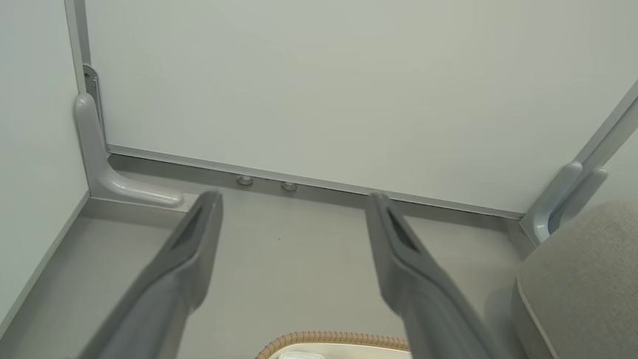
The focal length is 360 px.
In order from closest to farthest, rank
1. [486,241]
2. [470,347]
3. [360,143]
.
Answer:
[470,347] < [360,143] < [486,241]

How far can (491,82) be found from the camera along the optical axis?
66.8cm

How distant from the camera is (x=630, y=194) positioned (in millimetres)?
867

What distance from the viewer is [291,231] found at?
2.442 ft

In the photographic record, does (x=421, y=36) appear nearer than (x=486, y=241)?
Yes

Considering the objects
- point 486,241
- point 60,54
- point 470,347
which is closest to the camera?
point 470,347

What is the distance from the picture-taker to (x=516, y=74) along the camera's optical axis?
664 mm

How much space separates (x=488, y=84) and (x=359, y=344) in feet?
1.672

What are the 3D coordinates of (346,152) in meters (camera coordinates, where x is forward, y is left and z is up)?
(0.735, -0.056, 0.055)

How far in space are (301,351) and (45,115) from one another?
423 millimetres

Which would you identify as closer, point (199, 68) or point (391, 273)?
point (391, 273)

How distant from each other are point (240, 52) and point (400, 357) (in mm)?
512

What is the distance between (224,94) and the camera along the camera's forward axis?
0.633 metres

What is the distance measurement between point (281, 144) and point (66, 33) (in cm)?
39.7

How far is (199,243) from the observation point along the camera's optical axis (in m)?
0.086

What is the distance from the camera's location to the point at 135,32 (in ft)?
1.802

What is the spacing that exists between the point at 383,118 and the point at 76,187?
0.546m

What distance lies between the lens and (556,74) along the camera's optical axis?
67.0cm

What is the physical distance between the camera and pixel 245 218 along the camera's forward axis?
73.8cm

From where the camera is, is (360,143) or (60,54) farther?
(360,143)

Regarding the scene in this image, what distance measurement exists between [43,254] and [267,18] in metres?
0.481

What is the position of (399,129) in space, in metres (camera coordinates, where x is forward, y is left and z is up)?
(0.713, -0.157, 0.098)

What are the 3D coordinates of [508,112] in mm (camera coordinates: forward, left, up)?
(709, -358, 128)
